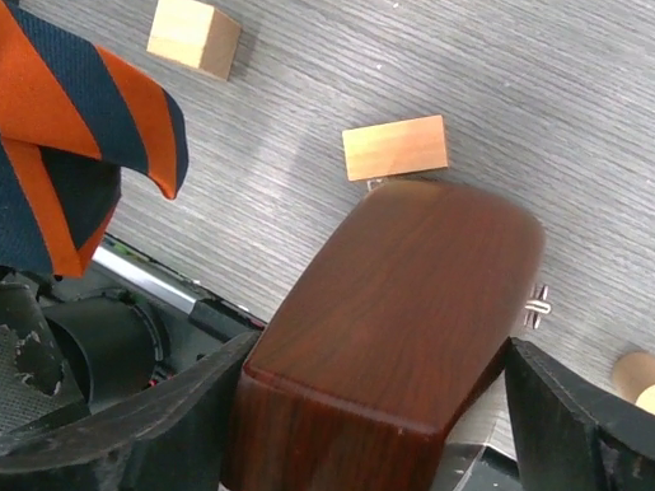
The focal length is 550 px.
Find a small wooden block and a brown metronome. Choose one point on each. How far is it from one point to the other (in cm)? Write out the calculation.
Small wooden block: at (399, 148), depth ≈ 26.7 cm
Brown metronome: at (373, 361), depth ≈ 11.7 cm
Difference across the image ≈ 8.5 cm
Depth difference = 26.7 − 11.7 = 15.0 cm
Total distance = √(difference across the image² + depth difference²) = √(8.5² + 15.0²) = 17.2 cm
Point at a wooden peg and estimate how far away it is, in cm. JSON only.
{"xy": [646, 384], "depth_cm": 22.9}
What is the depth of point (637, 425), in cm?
8.8
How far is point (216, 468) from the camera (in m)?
0.116
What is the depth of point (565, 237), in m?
0.271
